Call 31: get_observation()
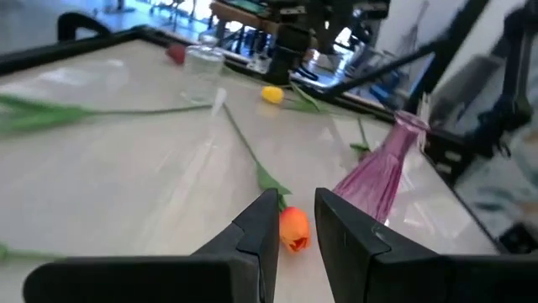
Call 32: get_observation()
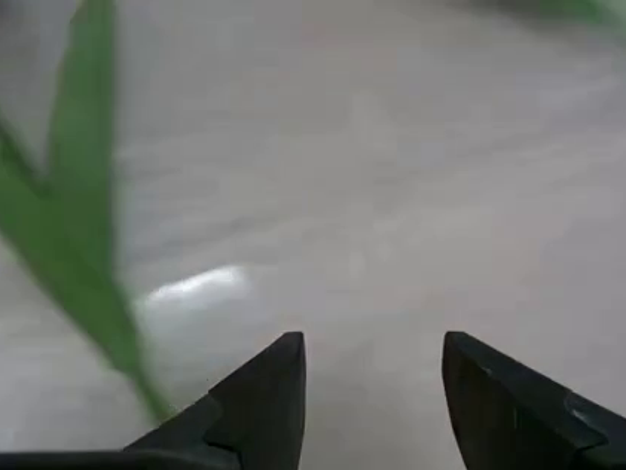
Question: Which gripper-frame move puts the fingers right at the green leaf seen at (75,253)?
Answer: 7.5 centimeters left, 1.8 centimeters up, 1.9 centimeters forward.

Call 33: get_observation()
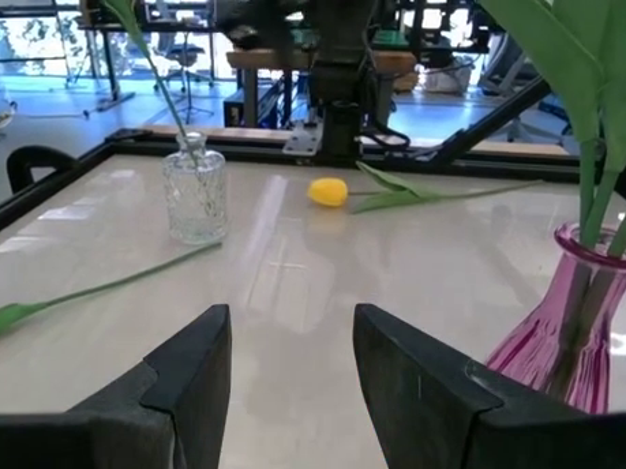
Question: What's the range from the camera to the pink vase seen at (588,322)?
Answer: 18.1 centimeters.

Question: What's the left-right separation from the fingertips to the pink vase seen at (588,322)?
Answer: 12.9 centimeters right.

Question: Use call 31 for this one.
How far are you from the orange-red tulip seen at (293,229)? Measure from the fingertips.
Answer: 15.5 centimeters.

